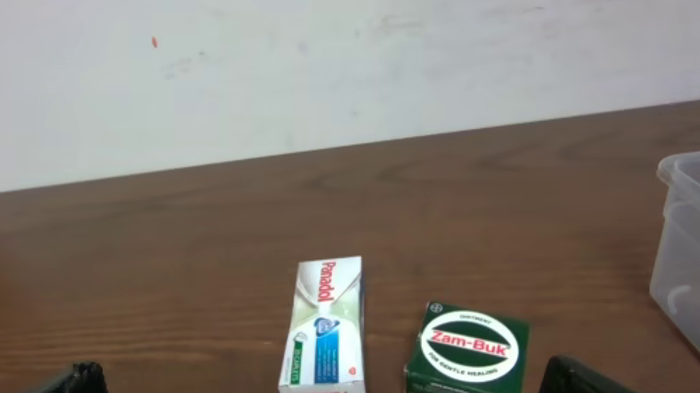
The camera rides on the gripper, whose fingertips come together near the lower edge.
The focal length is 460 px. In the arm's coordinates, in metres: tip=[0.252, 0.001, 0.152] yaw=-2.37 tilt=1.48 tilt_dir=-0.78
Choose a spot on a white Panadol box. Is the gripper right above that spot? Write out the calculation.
White Panadol box: pixel (323, 375)
Going straight down, the gripper lands: below the image
Error right in the image ≈ -0.011 m
Error up in the image ≈ 0.118 m
Image right, in the arm's axes = (cos(yaw), sin(yaw)) = (cos(-2.37), sin(-2.37)) = (-0.717, -0.697)
Image up, in the arm's axes = (-sin(yaw), cos(yaw)) = (0.697, -0.717)
Move = error right * image right + error up * image up = -0.011 * (-0.717, -0.697) + 0.118 * (0.697, -0.717) = (0.090, -0.077) m
New position = tip + move = (0.252, 0.001) + (0.090, -0.077) = (0.342, -0.076) m
Length of the move = sqrt(0.090^2 + (-0.077)^2) = 0.118 m
Lined up (within 0.02 m)? 0.118 >= 0.02, so no
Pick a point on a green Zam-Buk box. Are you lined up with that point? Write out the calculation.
Green Zam-Buk box: pixel (467, 361)
Going straight down, the gripper lands: below the image
Error right in the image ≈ 0.073 m
Error up in the image ≈ 0.118 m
Image right, in the arm's axes = (cos(yaw), sin(yaw)) = (cos(-2.37), sin(-2.37)) = (-0.717, -0.697)
Image up, in the arm's axes = (-sin(yaw), cos(yaw)) = (0.697, -0.717)
Move = error right * image right + error up * image up = 0.073 * (-0.717, -0.697) + 0.118 * (0.697, -0.717) = (0.030, -0.135) m
New position = tip + move = (0.252, 0.001) + (0.030, -0.135) = (0.282, -0.134) m
Length of the move = sqrt(0.030^2 + (-0.135)^2) = 0.138 m
Lined up (within 0.02 m)? 0.138 >= 0.02, so no
